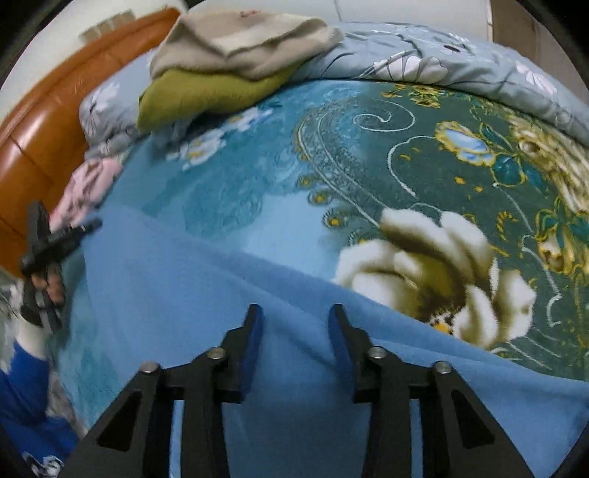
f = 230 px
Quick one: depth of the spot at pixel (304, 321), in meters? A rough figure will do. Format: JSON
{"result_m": 0.12}

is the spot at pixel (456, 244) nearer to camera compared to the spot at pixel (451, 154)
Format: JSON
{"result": true}

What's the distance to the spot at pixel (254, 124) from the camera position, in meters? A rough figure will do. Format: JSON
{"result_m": 0.30}

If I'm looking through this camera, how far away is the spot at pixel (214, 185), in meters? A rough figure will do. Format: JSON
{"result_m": 0.25}

